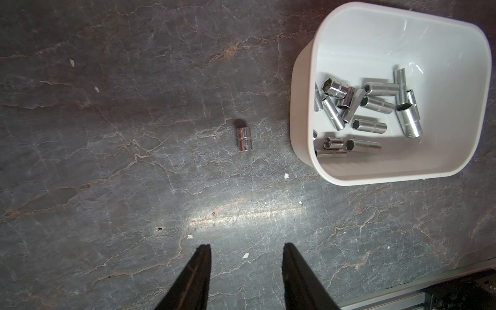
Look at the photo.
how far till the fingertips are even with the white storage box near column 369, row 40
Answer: 188 millimeters
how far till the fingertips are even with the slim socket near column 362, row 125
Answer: 171 millimeters
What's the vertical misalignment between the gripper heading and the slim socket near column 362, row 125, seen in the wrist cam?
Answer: 12 millimeters up
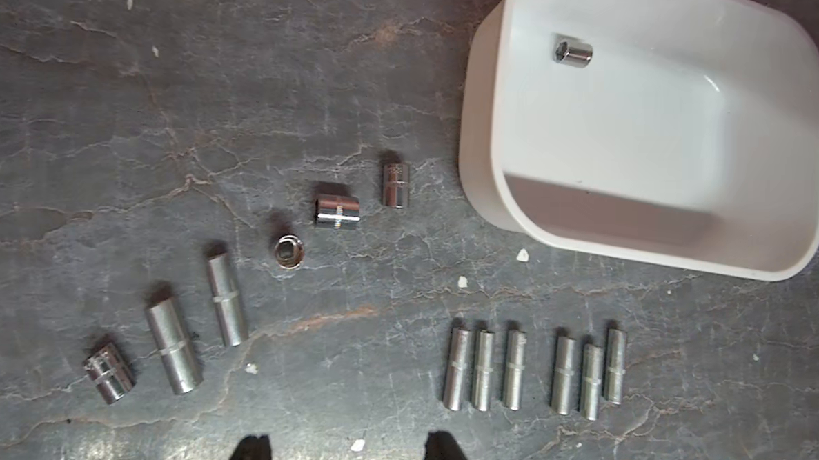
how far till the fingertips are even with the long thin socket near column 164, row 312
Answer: 134 millimeters
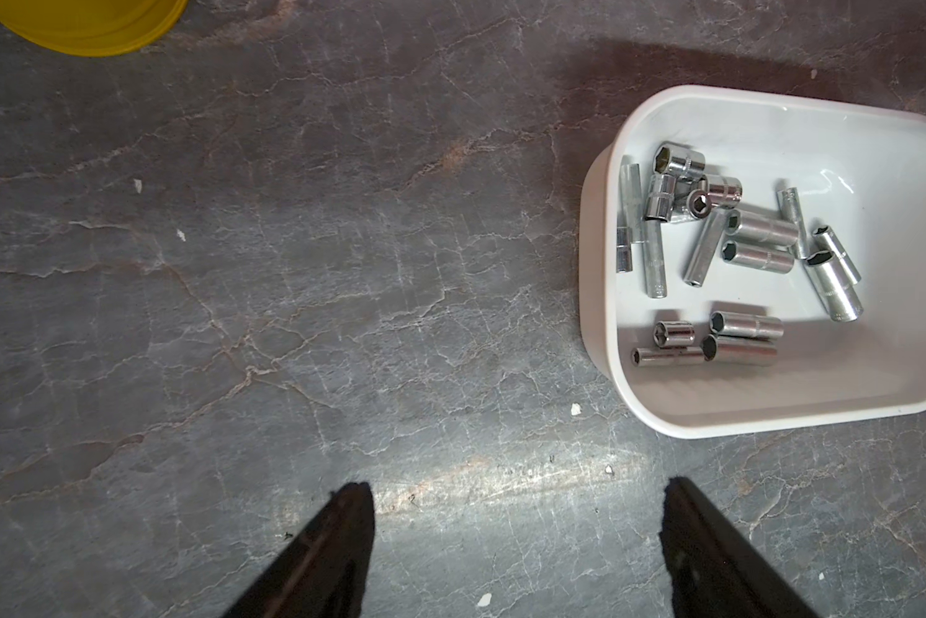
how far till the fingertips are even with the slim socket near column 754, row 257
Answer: 191 millimeters
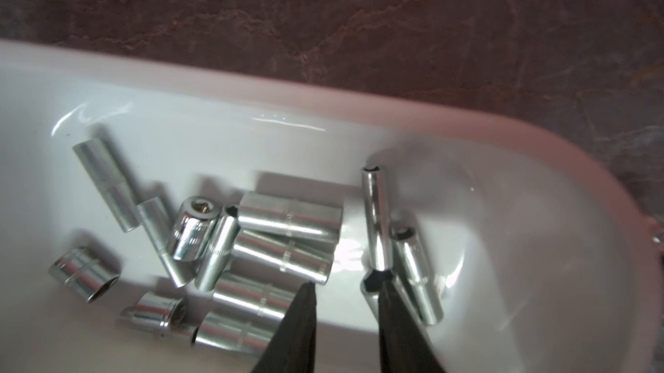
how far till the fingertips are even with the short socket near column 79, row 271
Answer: 33 millimeters
